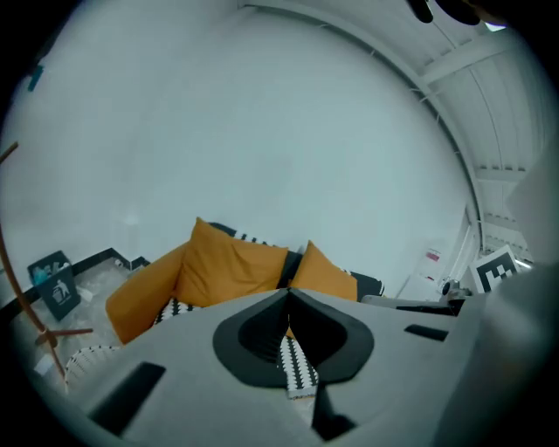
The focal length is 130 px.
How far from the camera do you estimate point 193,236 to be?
51.7cm

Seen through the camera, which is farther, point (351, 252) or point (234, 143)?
point (351, 252)

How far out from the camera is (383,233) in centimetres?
92.9

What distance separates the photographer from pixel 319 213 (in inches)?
32.91

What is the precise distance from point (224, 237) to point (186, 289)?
275 mm

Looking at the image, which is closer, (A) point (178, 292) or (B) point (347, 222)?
(A) point (178, 292)

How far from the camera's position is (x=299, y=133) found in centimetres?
71.6

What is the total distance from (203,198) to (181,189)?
165 mm

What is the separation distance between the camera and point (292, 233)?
842 mm

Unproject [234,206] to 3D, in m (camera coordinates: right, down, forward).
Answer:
(-0.286, -0.100, 0.764)

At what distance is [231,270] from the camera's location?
0.54 metres

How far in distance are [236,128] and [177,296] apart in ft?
3.01

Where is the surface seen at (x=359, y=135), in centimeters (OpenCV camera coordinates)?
(54.4, -61.6, 75.0)

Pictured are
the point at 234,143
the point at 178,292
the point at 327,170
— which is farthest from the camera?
the point at 327,170

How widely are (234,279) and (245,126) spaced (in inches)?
33.25

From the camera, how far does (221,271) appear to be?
0.52 metres

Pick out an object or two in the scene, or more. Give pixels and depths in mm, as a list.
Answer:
- orange cushions [236,266]: 559 mm

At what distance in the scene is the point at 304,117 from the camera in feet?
2.28
